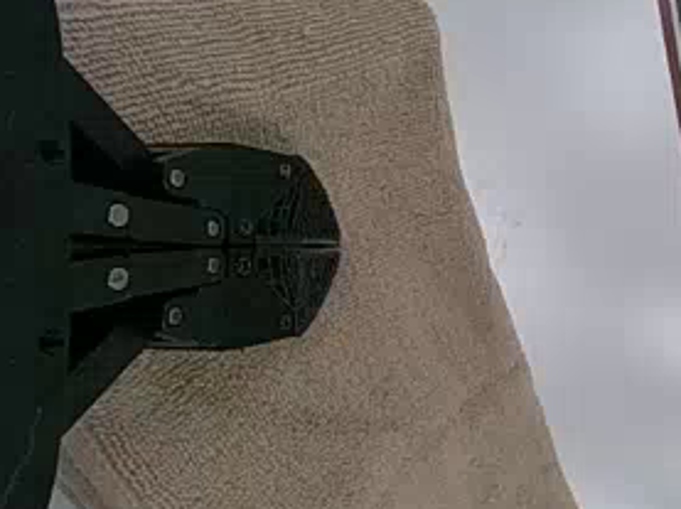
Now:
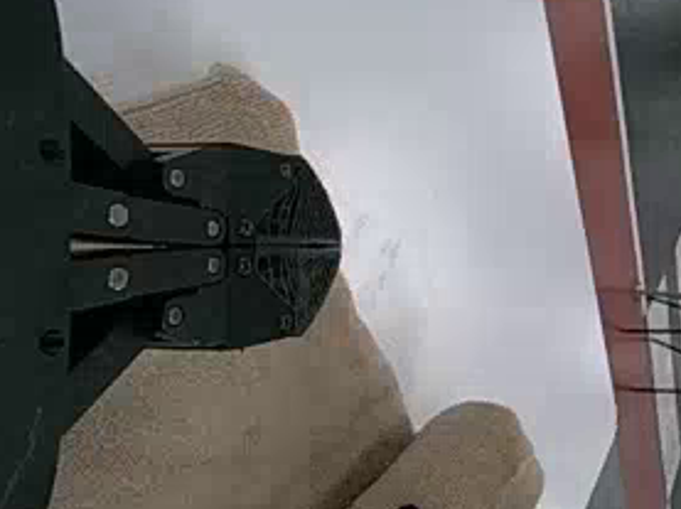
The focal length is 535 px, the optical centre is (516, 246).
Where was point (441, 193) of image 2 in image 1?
[557, 158]
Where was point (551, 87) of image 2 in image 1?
[657, 44]
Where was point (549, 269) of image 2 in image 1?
[659, 247]
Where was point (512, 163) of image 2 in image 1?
[623, 128]
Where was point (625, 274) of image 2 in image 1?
out of view
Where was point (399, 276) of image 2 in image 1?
[519, 252]
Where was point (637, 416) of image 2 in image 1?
out of view
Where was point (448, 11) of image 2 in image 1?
out of view
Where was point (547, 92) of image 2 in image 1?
[653, 50]
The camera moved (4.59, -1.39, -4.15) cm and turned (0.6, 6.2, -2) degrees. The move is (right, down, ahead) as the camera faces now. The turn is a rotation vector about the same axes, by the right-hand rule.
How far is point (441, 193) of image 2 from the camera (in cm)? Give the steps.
Same point in image 1: (557, 158)
Lens distortion: small
With the camera's turn undone = (557, 158) rotated by (-0.6, -6.2, 2) degrees = (502, 164)
Disparity in x = 502 - 441 = 61 px
Pixels from centre = 502 - 516 = -14 px
Depth = (focal length · move right - pixels from centre · move ahead) / disparity = (535 · 4.59 - (-14) · (-4.15)) / 61 = (2455.65 - 58.1) / 61 = 2397.55 / 61 = 39.3 cm
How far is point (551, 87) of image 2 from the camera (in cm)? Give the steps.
Same point in image 1: (657, 44)
Lens distortion: small
With the camera's turn undone = (657, 44) rotated by (-0.6, -6.2, 2) degrees = (603, 59)
Disparity in x = 603 - 551 = 52 px
Pixels from centre = 603 - 516 = 87 px
Depth = (focal length · move right - pixels from centre · move ahead) / disparity = (535 · 4.59 - 87 · (-4.15)) / 52 = (2455.65 - (-361.05)) / 52 = 2816.7 / 52 = 54.2 cm
